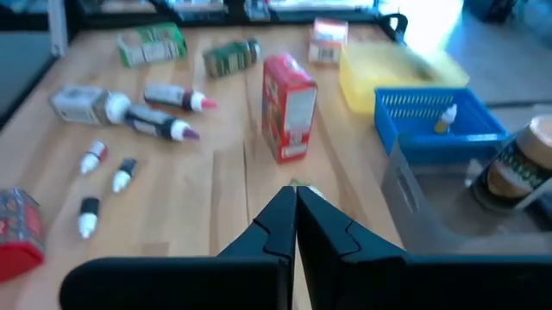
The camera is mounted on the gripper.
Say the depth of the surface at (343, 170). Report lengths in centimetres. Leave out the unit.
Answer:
38.7
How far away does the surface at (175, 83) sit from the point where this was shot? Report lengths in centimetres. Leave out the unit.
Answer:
51.8
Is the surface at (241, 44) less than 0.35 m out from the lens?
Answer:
No
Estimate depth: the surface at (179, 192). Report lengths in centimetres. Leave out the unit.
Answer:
35.5
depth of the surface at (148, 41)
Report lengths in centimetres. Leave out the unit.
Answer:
54.1
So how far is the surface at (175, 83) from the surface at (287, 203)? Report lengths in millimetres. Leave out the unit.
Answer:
491
